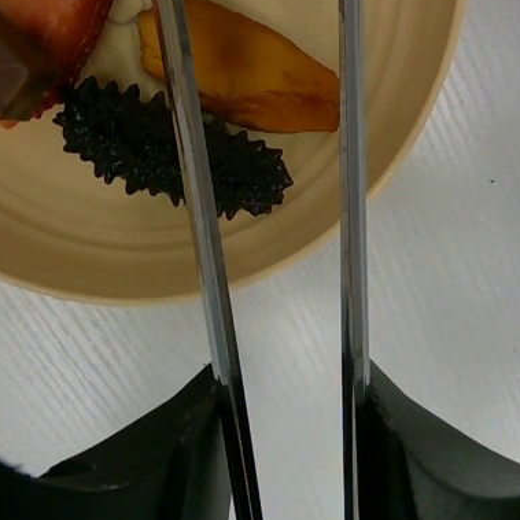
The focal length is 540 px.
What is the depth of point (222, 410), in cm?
11.6
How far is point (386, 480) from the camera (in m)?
0.088
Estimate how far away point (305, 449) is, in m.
0.229
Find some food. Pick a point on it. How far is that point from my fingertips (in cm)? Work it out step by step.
Where the fingertips would meet: at (293, 367), depth ≈ 14.9 cm
Food: at (260, 84), depth ≈ 16.2 cm
Forward = object depth - fingertip depth = 16.2 - 14.9 = 1.3 cm
Right of the fingertips ≈ -1.0 cm
Down from the fingertips ≈ -8.4 cm
Distance = sqrt(forward^2 + right^2 + down^2) = sqrt(1.3^2 + (-1.0)^2 + (-8.4)^2) = 8.6 cm
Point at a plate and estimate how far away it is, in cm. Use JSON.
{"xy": [13, 205], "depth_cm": 17.8}
